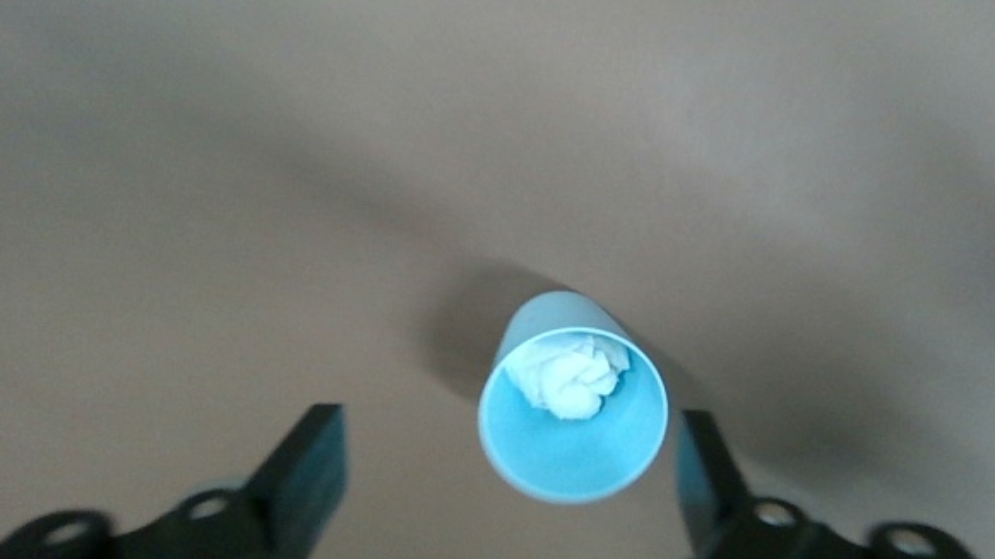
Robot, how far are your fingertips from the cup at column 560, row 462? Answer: 146 millimeters, roughly.
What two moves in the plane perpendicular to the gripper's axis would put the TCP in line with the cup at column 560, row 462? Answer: Go 13 millimeters right and 66 millimeters down.
